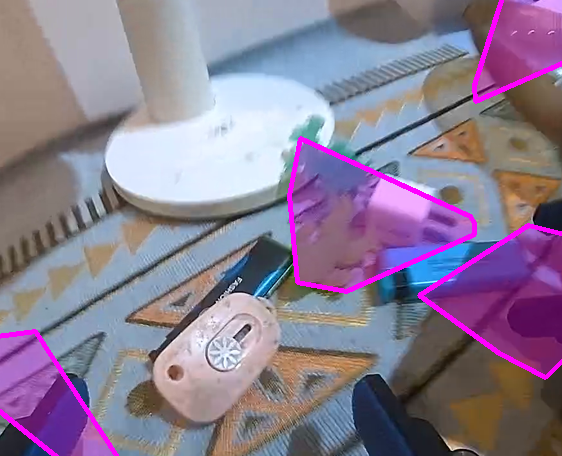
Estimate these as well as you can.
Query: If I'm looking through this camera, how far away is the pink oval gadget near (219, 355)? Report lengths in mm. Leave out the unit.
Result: 144
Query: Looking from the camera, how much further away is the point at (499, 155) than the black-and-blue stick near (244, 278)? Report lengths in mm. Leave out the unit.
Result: 73
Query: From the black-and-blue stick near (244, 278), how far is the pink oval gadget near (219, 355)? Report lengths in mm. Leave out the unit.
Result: 43
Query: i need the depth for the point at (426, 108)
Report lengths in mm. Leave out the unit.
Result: 294
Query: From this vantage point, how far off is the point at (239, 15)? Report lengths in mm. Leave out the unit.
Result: 325
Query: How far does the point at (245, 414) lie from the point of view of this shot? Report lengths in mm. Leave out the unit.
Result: 143
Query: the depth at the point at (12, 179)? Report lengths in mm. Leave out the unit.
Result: 265
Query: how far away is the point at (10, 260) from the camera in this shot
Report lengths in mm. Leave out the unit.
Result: 211
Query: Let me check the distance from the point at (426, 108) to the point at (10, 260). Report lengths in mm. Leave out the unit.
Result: 324
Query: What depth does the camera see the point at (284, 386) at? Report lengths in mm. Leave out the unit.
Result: 151
